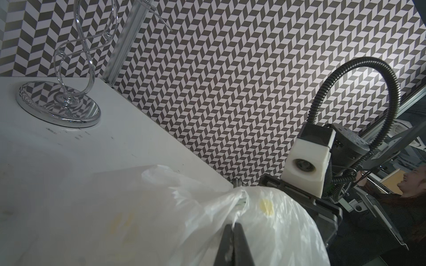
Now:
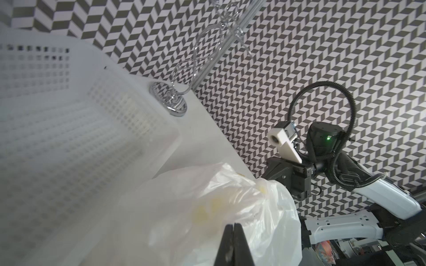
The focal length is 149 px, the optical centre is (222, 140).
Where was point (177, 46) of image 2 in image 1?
[49, 20]
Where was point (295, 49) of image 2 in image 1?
[224, 16]
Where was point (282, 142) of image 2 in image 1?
moved
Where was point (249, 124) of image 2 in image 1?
[193, 112]
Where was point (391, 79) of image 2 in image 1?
[316, 40]
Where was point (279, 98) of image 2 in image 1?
[218, 77]
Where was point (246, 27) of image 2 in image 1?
out of view
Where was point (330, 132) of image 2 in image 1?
moved
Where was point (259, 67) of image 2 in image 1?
[189, 42]
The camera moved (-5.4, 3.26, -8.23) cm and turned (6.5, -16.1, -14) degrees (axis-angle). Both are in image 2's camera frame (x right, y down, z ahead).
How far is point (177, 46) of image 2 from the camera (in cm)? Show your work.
In image 1: (49, 20)
Lens distortion: small, but non-square pixels can throw off triangulation
Depth ≈ 57.1 cm
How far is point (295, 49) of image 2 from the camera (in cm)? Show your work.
In image 1: (224, 16)
Lens distortion: small, but non-square pixels can throw off triangulation
Depth ≈ 61.9 cm
